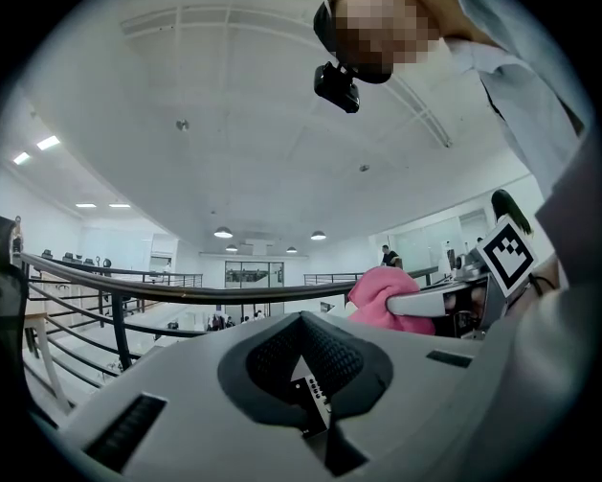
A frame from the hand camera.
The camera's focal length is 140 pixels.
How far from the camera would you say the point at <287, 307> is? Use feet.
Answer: approx. 24.8 feet
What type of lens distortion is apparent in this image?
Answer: Wide-angle fisheye distortion
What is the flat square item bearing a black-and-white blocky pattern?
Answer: It is a fiducial marker, similar in appearance to a QR code.
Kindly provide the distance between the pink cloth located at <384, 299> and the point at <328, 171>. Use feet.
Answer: approx. 12.6 feet
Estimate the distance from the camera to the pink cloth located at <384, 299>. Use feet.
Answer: approx. 0.6 feet
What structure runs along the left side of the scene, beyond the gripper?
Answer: A dark metal railing
